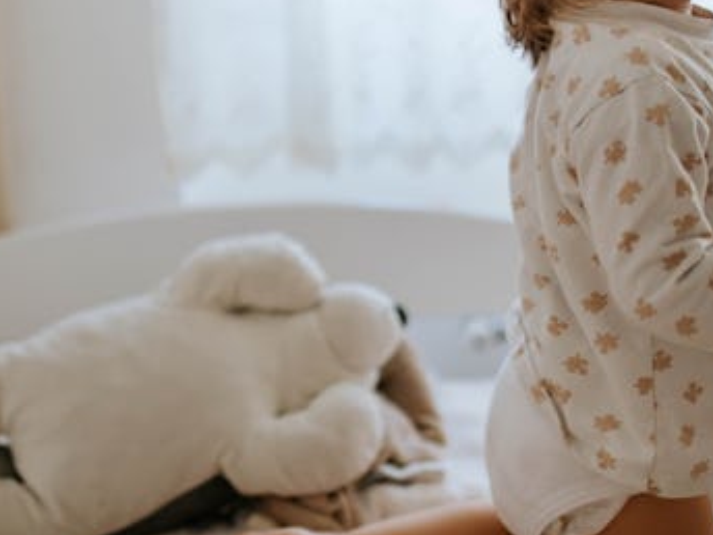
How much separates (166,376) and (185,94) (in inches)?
22.0

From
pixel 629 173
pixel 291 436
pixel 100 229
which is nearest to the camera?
pixel 629 173

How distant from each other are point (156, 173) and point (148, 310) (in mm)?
476

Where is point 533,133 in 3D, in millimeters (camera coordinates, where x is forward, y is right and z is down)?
(1264, 149, -114)

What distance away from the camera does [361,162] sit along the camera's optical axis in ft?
6.92

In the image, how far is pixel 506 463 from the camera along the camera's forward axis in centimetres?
132

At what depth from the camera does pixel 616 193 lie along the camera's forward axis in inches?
45.1

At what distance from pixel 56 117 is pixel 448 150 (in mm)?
589

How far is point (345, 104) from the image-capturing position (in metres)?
2.10

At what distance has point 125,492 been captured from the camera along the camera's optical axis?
63.1 inches

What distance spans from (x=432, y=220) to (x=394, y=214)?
5 cm

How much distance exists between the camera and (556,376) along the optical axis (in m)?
1.26

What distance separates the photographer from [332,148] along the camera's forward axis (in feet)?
6.85

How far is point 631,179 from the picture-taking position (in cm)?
114

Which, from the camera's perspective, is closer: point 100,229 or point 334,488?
point 334,488

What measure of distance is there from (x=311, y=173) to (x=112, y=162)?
0.30 m

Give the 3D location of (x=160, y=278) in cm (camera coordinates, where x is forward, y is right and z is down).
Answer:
(206, -28, 2)

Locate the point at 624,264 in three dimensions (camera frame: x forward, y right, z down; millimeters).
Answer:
(1148, 204, -3)

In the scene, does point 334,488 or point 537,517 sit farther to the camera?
point 334,488

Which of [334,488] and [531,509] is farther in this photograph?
[334,488]

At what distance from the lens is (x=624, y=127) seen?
115 cm

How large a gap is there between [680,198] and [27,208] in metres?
1.31

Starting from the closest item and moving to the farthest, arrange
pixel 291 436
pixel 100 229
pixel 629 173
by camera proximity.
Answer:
1. pixel 629 173
2. pixel 291 436
3. pixel 100 229
